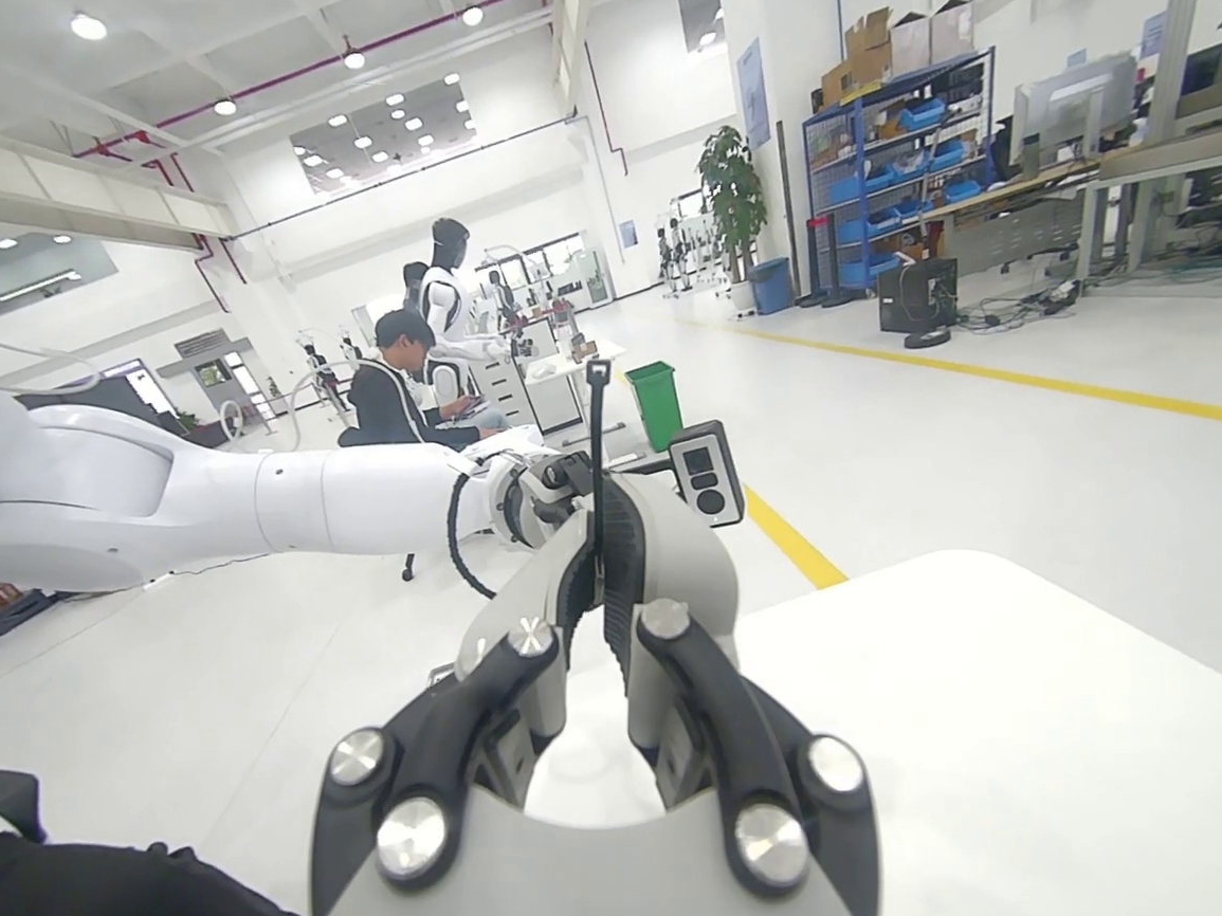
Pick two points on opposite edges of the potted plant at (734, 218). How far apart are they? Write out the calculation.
True size ≈ 47.5 cm
Endpoints: (716, 223), (766, 210)
Apparent size = √((766 - 716)² + (223 - 210)²) = 52 px
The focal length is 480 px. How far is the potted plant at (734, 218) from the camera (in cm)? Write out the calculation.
Depth = focal length × true size / apparent size = 480 × 47.5 / 52 = 438.5 cm
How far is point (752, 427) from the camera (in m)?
2.67
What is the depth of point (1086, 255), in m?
2.92
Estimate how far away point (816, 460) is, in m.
2.14
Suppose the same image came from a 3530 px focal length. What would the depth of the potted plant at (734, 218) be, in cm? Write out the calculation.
Depth = focal length × true size / apparent size = 3530 × 47.5 / 52 = 3224.5 cm
